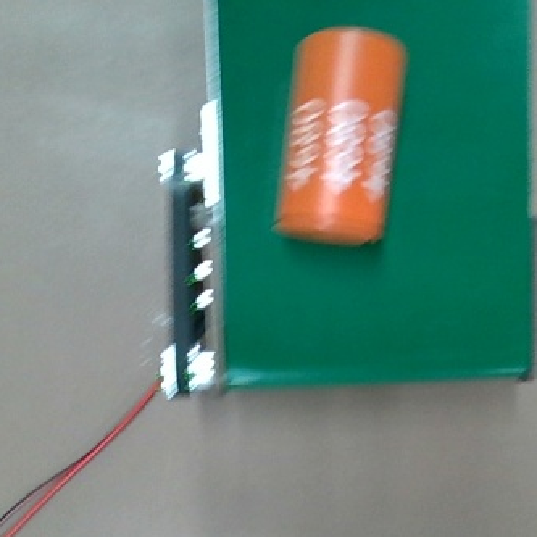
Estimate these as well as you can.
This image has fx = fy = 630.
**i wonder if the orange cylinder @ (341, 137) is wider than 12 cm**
no

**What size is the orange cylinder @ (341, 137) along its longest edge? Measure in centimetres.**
around 9.3 cm

